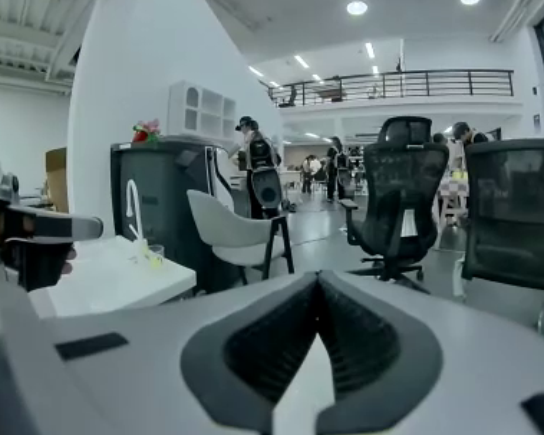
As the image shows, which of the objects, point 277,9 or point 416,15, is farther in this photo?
point 277,9

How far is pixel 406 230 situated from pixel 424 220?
146mm

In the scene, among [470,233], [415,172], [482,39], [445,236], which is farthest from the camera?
[482,39]

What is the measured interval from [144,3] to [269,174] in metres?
2.53

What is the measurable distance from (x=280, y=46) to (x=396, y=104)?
417.6 cm

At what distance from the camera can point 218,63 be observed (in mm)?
2893

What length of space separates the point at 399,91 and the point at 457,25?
2701 millimetres

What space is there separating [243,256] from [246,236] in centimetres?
16.1

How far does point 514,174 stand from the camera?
471mm

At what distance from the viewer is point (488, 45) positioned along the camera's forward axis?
278.4 cm

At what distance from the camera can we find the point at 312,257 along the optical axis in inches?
84.37

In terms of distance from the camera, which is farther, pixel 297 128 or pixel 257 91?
pixel 297 128

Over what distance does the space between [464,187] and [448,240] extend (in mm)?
848

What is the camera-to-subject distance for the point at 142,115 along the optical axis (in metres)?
2.15

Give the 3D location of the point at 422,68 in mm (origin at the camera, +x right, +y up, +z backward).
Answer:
(4096, 4054, -4092)

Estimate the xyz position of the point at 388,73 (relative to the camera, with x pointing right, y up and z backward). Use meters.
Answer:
(3.230, 4.047, -4.656)

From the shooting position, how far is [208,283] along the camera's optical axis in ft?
4.81

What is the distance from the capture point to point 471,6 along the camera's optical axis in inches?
90.16

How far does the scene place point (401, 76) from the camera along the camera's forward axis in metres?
4.49

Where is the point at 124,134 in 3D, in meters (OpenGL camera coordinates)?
(-1.585, 0.782, -2.019)

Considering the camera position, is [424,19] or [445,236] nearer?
[445,236]

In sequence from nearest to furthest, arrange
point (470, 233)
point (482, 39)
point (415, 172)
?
point (470, 233) → point (415, 172) → point (482, 39)

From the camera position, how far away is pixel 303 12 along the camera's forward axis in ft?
14.41
